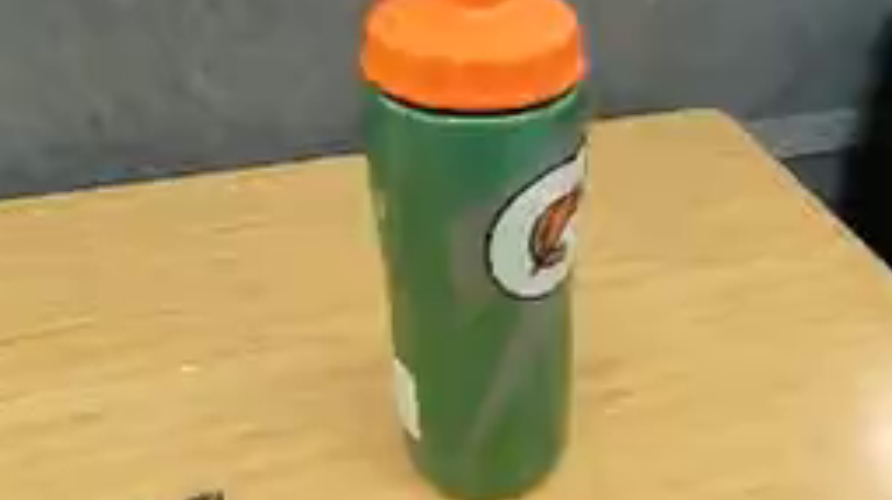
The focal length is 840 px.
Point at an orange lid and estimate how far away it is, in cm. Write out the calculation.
Location: (473, 50)
Opposite edges: (369, 29), (578, 29)
Size in the image = 578 - 369 = 209 px
Physical size: about 6.5 cm
Distance from the camera = focal length * physical size / size in the image = 840 * 6.5 / 209 = 26.1 cm
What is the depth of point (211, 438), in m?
0.400
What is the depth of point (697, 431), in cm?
41.2
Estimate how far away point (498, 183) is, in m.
0.267
